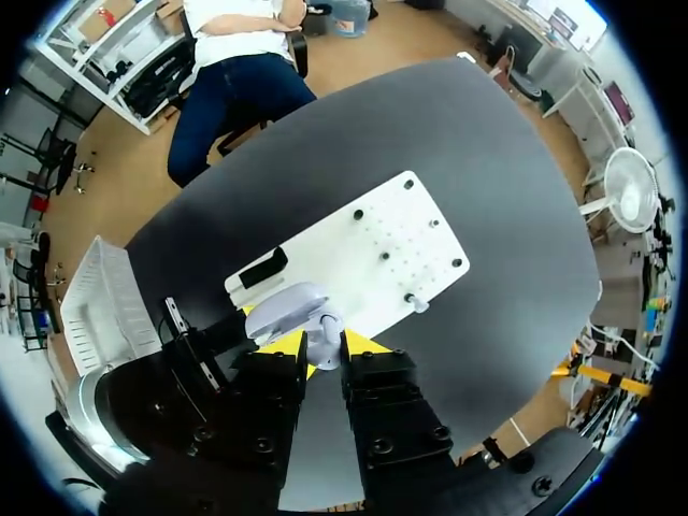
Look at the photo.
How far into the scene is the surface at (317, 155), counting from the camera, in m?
approx. 0.30 metres
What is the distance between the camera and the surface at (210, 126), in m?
approx. 0.61 metres
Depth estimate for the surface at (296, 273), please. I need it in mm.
approx. 279 millimetres
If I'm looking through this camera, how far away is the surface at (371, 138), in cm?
approx. 30 centimetres
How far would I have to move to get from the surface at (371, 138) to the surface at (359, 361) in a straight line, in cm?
approx. 30 centimetres
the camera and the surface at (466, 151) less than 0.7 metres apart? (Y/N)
Y
